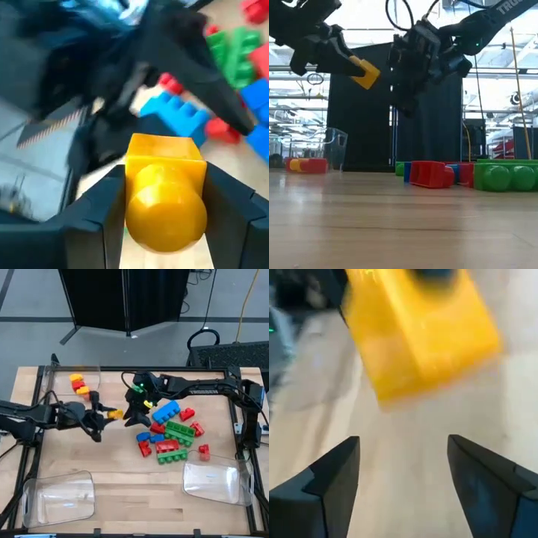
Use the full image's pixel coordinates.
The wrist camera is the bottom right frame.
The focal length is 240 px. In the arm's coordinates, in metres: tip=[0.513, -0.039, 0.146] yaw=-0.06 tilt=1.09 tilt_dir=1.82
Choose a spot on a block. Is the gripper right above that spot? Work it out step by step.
Block: at (419, 324)
Spot straight below the gripper: (476, 512)
Error right in the picture ≈ 0.028 m (as if seen from straight overhead; perspective puts the point's pixel left of the landing spot)
Error up in the picture ≈ 0.024 m
Picture right, in the arm's axes = (cos(yaw), sin(yaw)) = (cos(-0.06), sin(-0.06)) = (0.998, -0.060)
Picture up, in the arm's axes = (-sin(yaw), cos(yaw)) = (0.060, 0.998)
Move = error right · picture right + error up · picture up = 0.028 · (0.998, -0.060) + 0.024 · (0.060, 0.998) = (0.029, 0.022) m
Goal = tip + move = (0.513, -0.039) + (0.029, 0.022) = (0.542, -0.017) m
Distance to move = √(0.029² + 0.022²) = 0.036 m
Lined up (within 0.02 m)? 0.036 ≥ 0.02, so no
